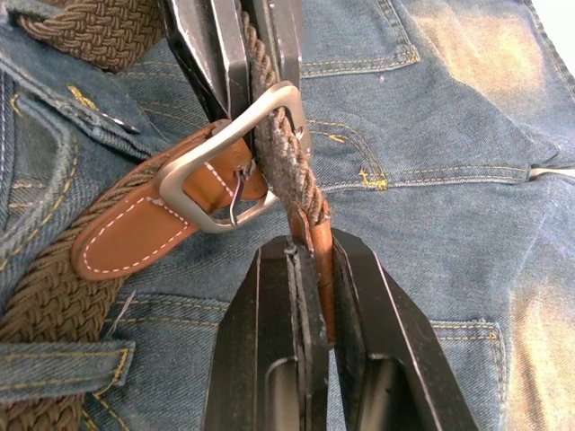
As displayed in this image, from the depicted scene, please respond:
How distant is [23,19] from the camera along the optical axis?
12.1 cm

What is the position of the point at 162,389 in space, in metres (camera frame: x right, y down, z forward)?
(-0.045, 0.063, 0.125)

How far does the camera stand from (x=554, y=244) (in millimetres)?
242

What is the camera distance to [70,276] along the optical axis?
0.097 m

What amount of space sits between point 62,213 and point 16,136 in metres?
0.053

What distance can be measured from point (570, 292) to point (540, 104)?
16.7cm

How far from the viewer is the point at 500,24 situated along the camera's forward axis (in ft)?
1.112

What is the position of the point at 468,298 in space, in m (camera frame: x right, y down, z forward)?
(0.101, 0.048, 0.195)

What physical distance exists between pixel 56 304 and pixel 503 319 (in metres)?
0.219

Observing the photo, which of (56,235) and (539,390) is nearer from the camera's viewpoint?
(56,235)

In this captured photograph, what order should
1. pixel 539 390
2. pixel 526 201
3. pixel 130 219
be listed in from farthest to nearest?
pixel 526 201 → pixel 539 390 → pixel 130 219

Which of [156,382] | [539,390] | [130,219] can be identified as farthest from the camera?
[539,390]

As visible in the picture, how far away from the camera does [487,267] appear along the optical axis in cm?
20.9

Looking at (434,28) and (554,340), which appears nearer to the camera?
(554,340)

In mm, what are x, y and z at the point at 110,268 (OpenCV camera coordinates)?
(-50, 16, 100)

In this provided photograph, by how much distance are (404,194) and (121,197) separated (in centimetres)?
15.6

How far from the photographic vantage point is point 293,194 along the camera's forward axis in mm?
87

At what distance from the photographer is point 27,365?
0.084 m

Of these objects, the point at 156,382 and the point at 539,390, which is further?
the point at 539,390

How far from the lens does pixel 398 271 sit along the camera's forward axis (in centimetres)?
18.4

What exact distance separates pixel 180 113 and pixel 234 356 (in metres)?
0.128

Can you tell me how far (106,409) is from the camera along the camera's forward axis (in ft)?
0.380

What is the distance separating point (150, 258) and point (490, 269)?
0.636 ft
